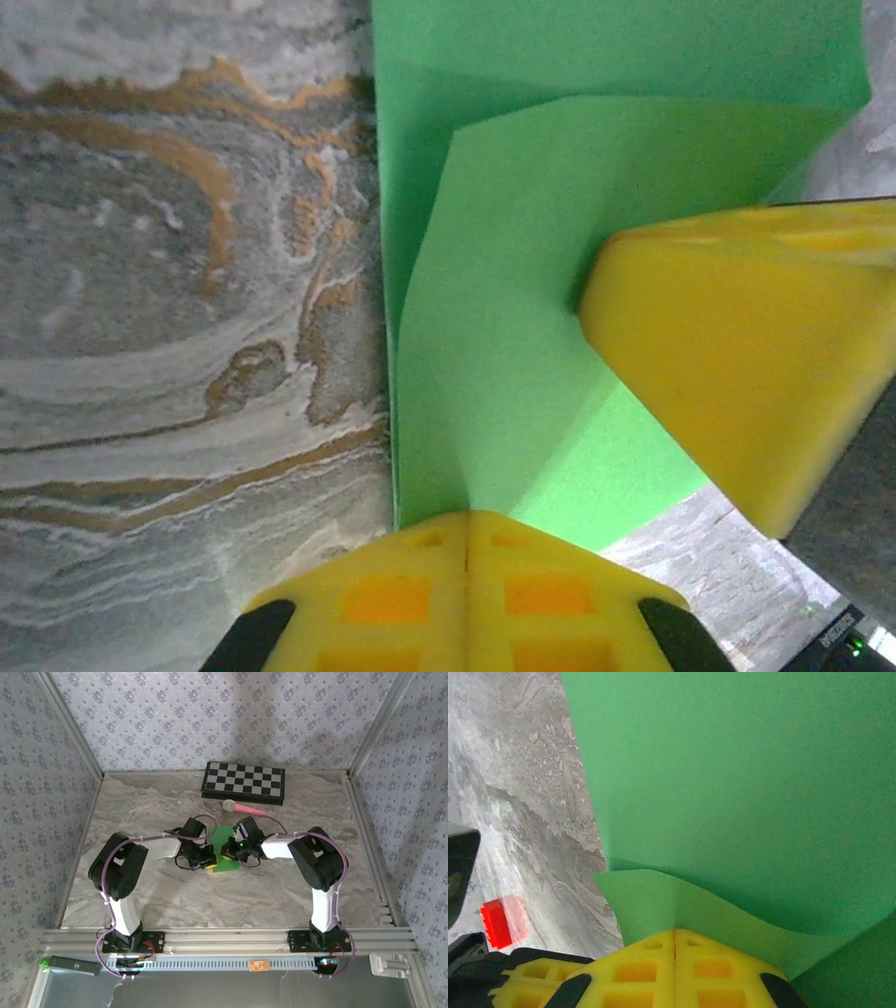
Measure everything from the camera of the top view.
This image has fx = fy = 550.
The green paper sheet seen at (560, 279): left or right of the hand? Right
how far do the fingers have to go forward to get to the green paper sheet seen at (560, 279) 8 mm
